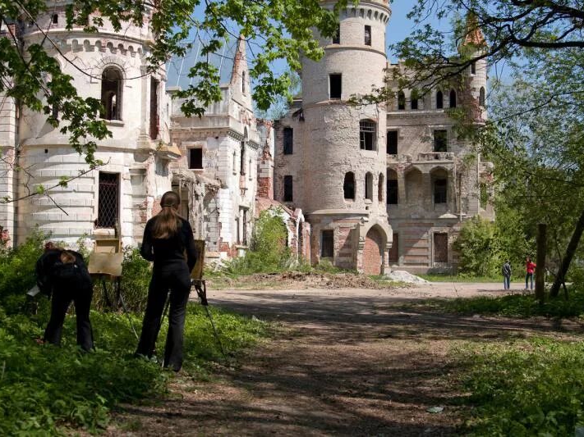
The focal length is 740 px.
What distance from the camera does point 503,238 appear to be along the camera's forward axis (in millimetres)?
42810

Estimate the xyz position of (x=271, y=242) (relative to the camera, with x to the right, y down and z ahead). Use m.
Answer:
(-1.11, 1.29, 40.08)

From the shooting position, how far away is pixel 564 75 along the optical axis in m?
18.1

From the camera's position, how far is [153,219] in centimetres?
849

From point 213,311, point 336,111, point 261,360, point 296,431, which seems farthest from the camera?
point 336,111

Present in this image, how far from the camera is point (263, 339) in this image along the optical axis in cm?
1294

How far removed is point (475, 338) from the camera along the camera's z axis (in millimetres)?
13598

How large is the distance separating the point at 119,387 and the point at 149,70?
823 centimetres

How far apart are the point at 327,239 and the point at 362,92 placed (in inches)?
363

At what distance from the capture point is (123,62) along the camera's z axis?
90.2ft

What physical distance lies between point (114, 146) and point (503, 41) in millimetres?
16892

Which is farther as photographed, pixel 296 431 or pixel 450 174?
pixel 450 174

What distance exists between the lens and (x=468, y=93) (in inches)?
1982

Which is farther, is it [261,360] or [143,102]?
[143,102]

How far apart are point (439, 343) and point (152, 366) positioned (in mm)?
6132

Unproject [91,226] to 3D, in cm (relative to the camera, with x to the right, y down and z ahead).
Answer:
(-725, 30, 2687)

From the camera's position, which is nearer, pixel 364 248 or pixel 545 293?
pixel 545 293

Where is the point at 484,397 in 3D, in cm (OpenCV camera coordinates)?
(202, 189, 779)

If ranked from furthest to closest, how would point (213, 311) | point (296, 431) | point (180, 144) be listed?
point (180, 144)
point (213, 311)
point (296, 431)

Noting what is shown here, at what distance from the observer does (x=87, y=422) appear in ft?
20.2

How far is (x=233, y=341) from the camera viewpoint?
38.9ft

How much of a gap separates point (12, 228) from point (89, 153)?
17.2 m

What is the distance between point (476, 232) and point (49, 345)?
41.7 m
